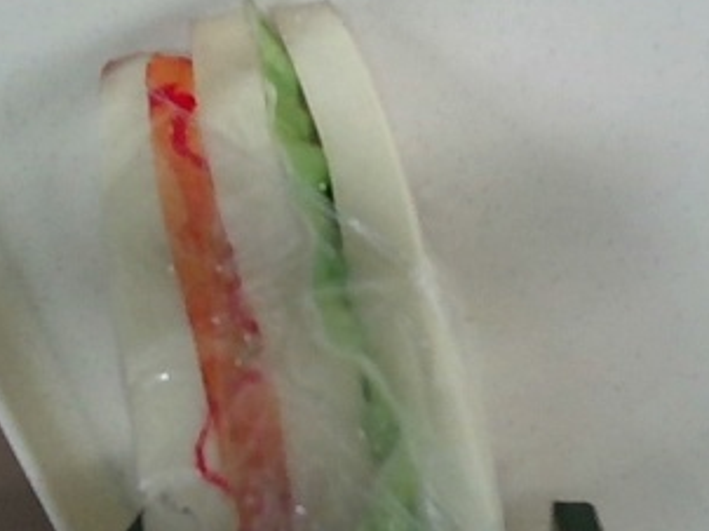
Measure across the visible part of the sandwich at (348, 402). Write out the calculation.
True size ≈ 4.7 cm
Edges: (133, 432), (466, 386)
Apparent size = √((466 − 133)² + (432 − 386)²) = 336 px
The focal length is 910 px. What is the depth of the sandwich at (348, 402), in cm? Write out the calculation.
Depth = focal length × true size ÷ apparent size = 910 × 4.7 ÷ 336 = 12.7 cm
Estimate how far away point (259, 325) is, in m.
0.126
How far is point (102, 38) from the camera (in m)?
0.172
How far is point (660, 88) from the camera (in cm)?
17.4
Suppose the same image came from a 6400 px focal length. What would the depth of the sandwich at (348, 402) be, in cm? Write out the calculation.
Depth = focal length × true size ÷ apparent size = 6400 × 4.7 ÷ 336 = 89.5 cm
